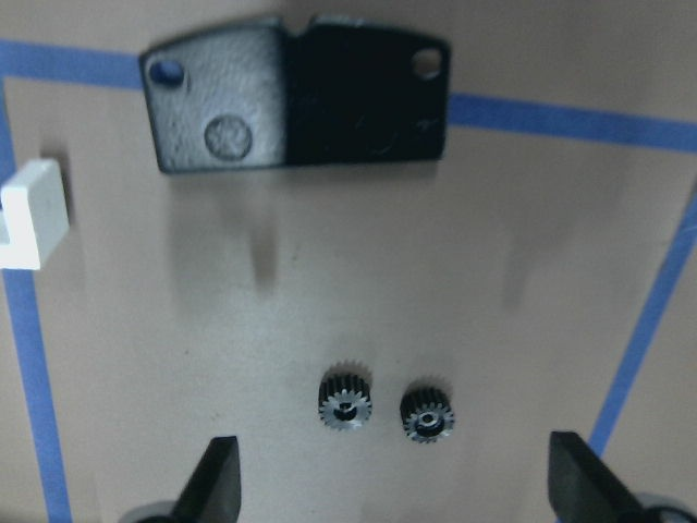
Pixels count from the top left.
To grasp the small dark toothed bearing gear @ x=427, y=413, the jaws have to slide right.
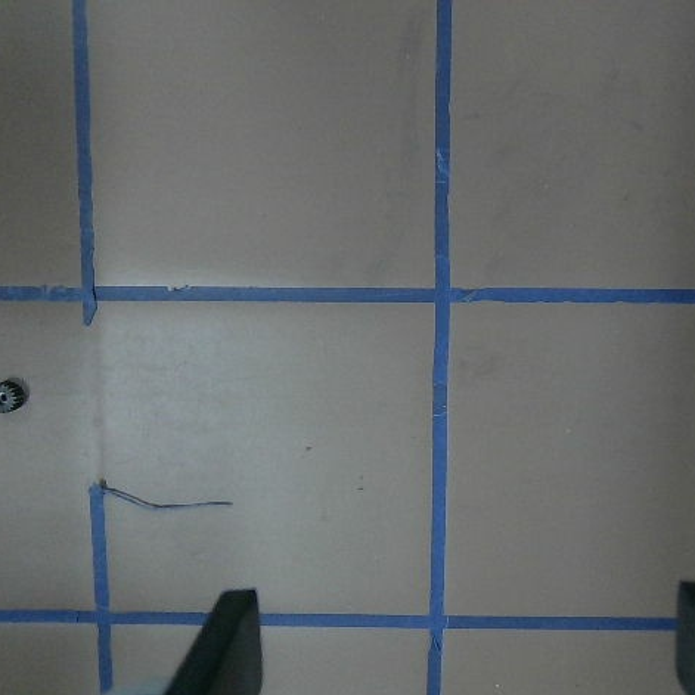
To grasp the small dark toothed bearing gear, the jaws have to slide left.
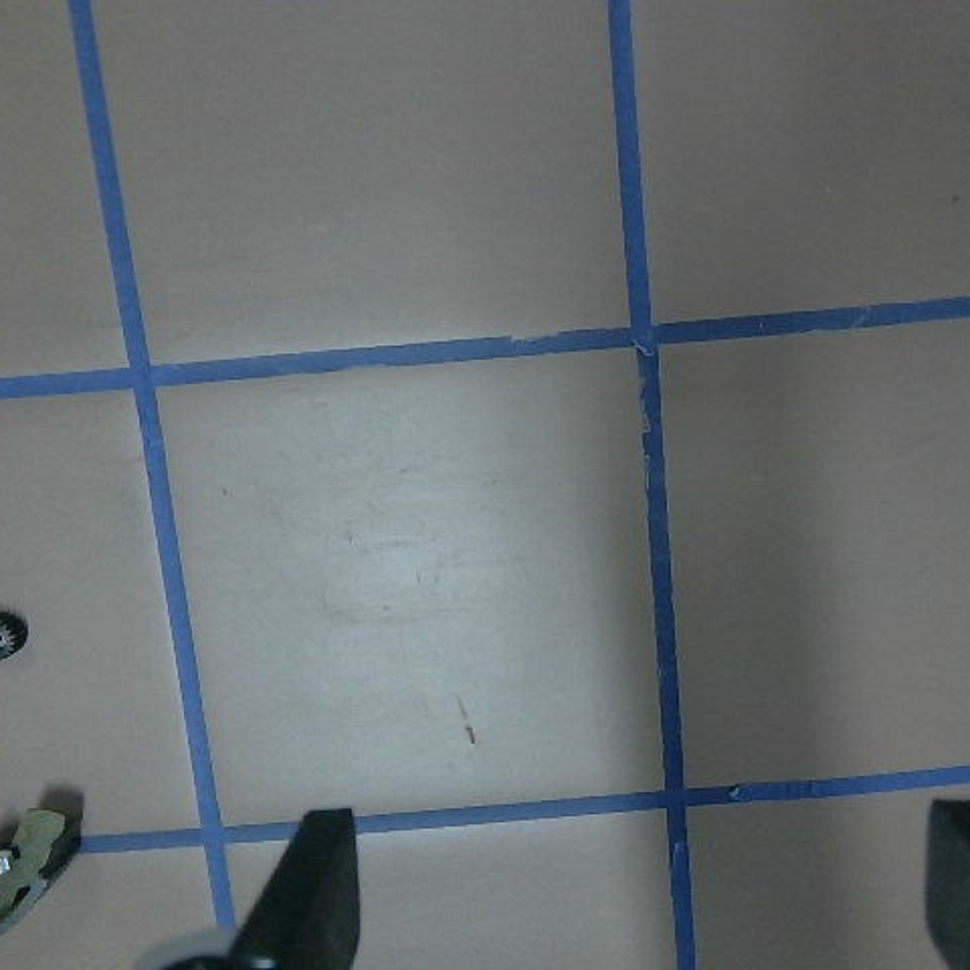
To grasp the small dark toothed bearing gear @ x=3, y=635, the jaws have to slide left.
